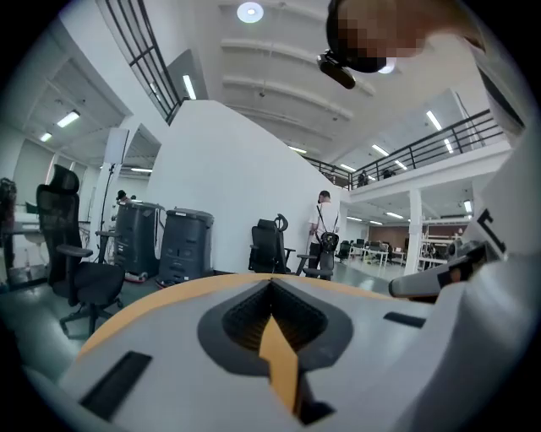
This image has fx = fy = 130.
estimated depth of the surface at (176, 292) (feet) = 1.1
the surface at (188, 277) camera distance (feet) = 4.3
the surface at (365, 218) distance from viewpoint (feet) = 22.3
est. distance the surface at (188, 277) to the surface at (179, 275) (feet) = 0.4
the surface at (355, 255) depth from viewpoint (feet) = 24.4
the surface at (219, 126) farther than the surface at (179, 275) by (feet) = 3.1
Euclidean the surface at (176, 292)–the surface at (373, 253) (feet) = 29.0
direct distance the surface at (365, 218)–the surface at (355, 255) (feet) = 8.5
